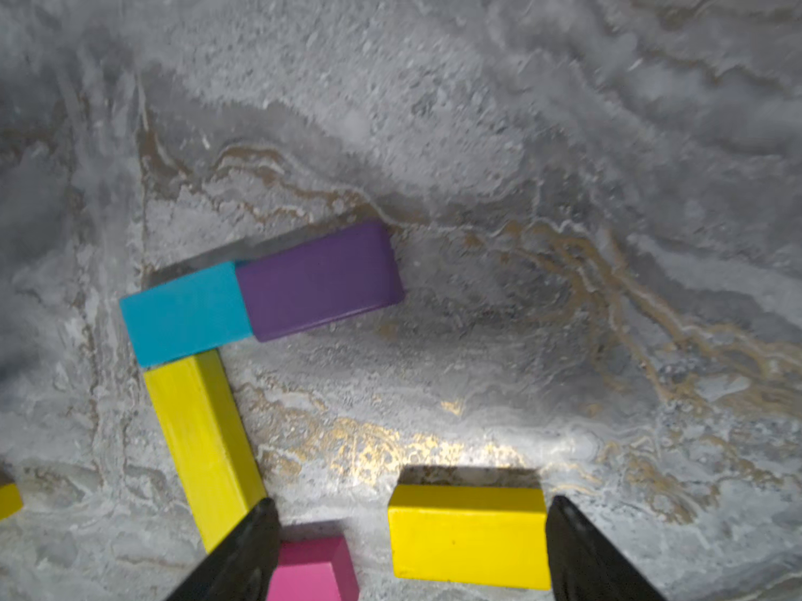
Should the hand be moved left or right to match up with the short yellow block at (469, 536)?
Right
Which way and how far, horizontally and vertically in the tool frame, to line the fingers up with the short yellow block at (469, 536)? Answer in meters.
0.020 m to the right, 0.047 m down
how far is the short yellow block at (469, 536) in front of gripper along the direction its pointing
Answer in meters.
~0.027 m
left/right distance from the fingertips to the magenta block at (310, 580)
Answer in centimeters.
4.7 cm to the left
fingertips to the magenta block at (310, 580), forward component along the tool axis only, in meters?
~0.029 m
